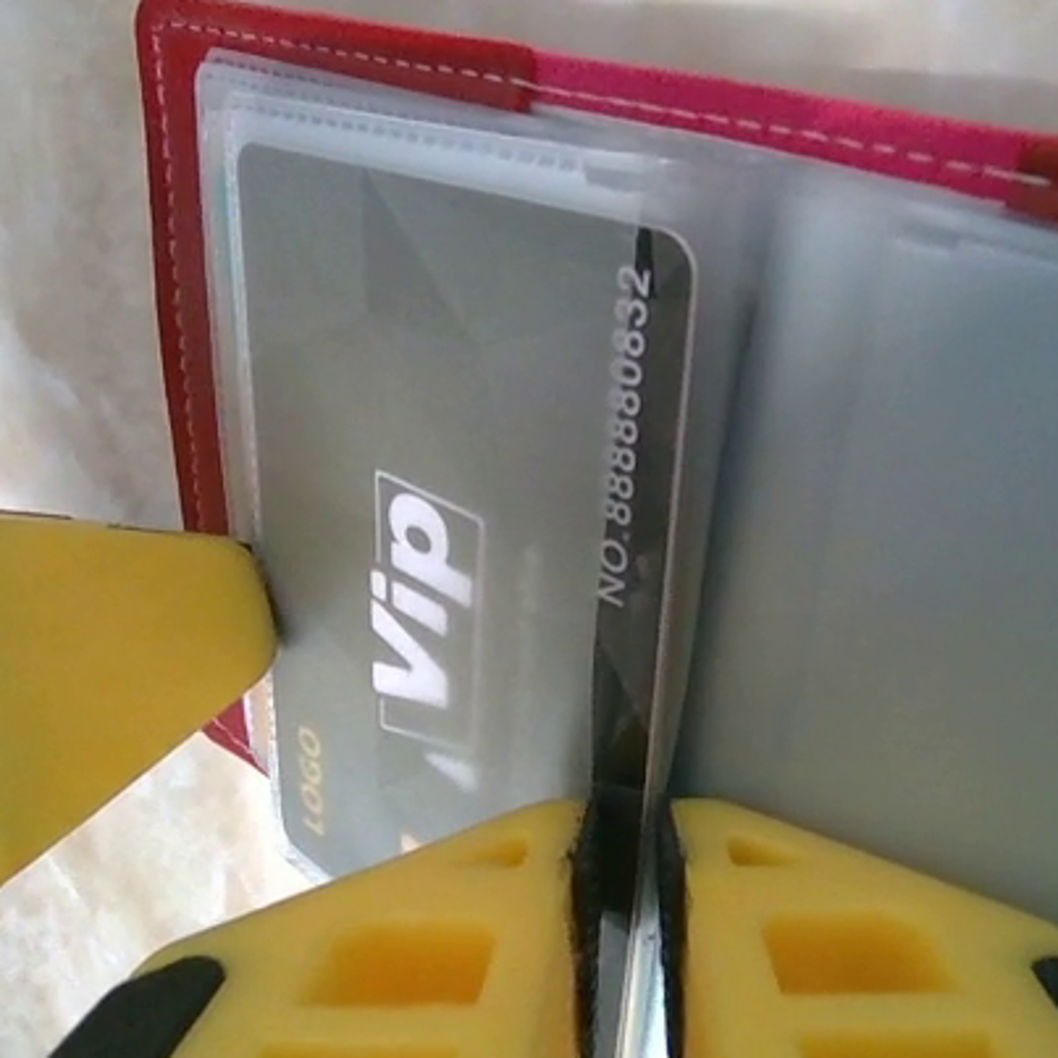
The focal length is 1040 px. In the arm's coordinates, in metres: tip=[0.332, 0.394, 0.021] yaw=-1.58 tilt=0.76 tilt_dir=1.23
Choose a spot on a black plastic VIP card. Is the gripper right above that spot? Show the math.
Black plastic VIP card: at (463, 334)
Where the gripper would land: (632, 847)
Gap right in the picture ≈ -0.013 m
Gap up in the picture ≈ 0.046 m
Picture right, in the arm's axes = (cos(yaw), sin(yaw)) = (cos(-1.58), sin(-1.58)) = (-0.009, -1.000)
Picture up, in the arm's axes = (-sin(yaw), cos(yaw)) = (1.000, -0.009)
Move = gap right * picture right + gap up * picture up = -0.013 * (-0.009, -1.000) + 0.046 * (1.000, -0.009) = (0.046, 0.013) m
New position = tip + move = (0.332, 0.394) + (0.046, 0.013) = (0.378, 0.407) m
Distance to move = sqrt(0.046^2 + 0.013^2) = 0.048 m
Lined up (within 0.02 m)? 0.048 >= 0.02, so no
